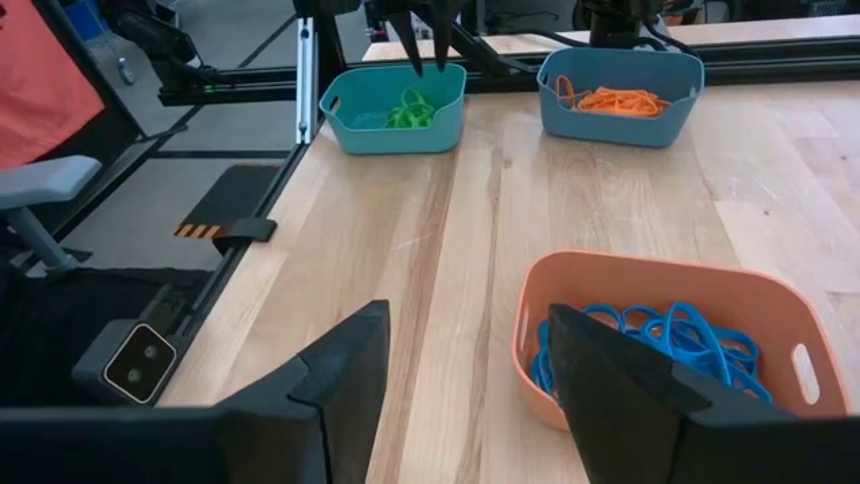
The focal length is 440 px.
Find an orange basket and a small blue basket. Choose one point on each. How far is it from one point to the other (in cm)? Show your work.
Orange basket: pixel (745, 301), depth ~ 26.2 cm
Small blue basket: pixel (664, 73), depth ~ 45.8 cm
Gap in the image plane ~ 22.3 cm
Depth gap = 45.8 - 26.2 = 19.6 cm
Total distance = sqrt(gap in the image plane**2 + depth gap**2) = sqrt(22.3**2 + 19.6**2) = 29.7 cm
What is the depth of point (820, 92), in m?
0.480
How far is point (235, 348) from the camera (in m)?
0.333
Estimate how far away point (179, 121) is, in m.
2.405
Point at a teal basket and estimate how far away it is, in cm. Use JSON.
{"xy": [359, 100], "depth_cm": 53.0}
